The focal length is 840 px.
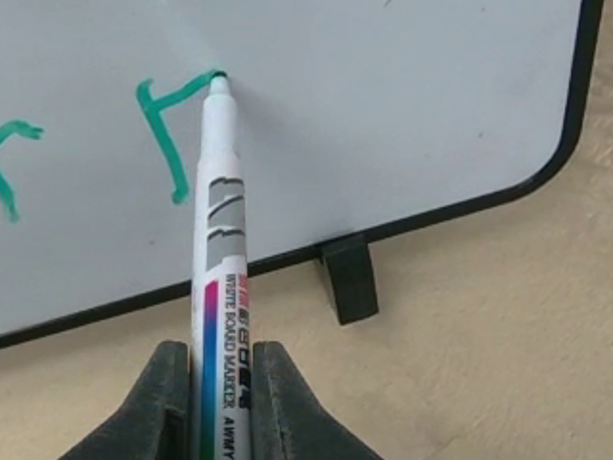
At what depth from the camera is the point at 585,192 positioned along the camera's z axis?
0.935 ft

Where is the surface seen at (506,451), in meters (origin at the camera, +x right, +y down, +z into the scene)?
(0.063, 0.071, 0.267)

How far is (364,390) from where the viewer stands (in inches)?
10.52

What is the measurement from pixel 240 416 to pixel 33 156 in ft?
0.336

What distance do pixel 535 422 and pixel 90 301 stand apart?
14.5 cm

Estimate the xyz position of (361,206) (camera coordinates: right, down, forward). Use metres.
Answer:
(0.015, -0.006, 0.236)

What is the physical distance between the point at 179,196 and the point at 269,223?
0.028 metres

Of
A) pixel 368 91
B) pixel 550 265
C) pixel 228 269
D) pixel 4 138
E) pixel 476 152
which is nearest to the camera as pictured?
pixel 228 269

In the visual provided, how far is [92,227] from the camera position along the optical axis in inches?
8.41

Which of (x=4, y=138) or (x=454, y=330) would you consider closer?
(x=4, y=138)

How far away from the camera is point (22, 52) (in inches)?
6.92

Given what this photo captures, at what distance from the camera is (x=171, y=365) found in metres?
0.126

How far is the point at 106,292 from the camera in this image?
0.232 meters

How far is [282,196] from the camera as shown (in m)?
0.225

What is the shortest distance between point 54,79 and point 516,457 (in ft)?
0.598

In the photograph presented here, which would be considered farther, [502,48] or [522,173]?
[522,173]

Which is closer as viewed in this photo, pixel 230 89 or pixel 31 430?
pixel 230 89

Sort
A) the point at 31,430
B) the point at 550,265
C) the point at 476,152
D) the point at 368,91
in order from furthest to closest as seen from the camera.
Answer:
the point at 550,265, the point at 31,430, the point at 476,152, the point at 368,91

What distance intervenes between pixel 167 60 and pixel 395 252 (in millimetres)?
116

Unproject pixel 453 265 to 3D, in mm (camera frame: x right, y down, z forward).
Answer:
(47, 12, 277)

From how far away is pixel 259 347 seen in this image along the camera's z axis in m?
0.137

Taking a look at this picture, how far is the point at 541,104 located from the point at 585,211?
0.221ft

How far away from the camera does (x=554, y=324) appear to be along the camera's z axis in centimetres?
27.6
